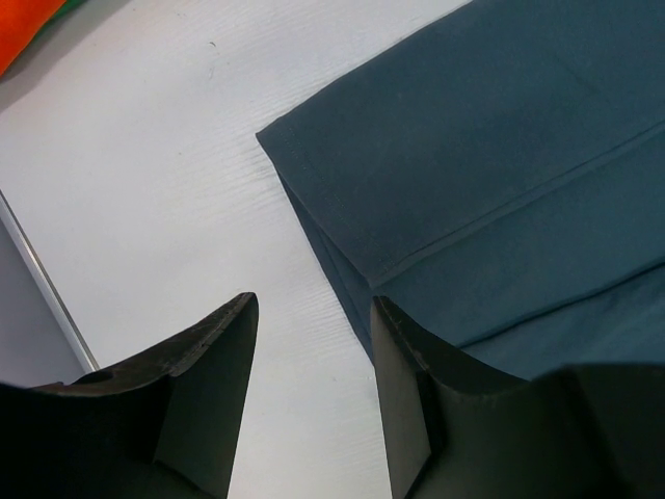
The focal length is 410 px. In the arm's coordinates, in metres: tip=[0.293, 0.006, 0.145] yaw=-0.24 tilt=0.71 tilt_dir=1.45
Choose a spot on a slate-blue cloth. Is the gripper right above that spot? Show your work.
Slate-blue cloth: pixel (474, 177)
Going straight down, the gripper lands at: (340, 247)
Gap right in the image ≈ 0.083 m
Gap up in the image ≈ 0.047 m
Image right, in the arm's axes = (cos(yaw), sin(yaw)) = (cos(-0.24), sin(-0.24)) = (0.971, -0.238)
Image up, in the arm's axes = (-sin(yaw), cos(yaw)) = (0.238, 0.971)
Move = gap right × image right + gap up × image up = 0.083 × (0.971, -0.238) + 0.047 × (0.238, 0.971) = (0.092, 0.026) m
Goal = tip + move = (0.293, 0.006) + (0.092, 0.026) = (0.385, 0.032) m
Distance to move = √(0.092² + 0.026²) = 0.096 m
Lined up (within 0.02 m)? 0.096 ≥ 0.02, so no
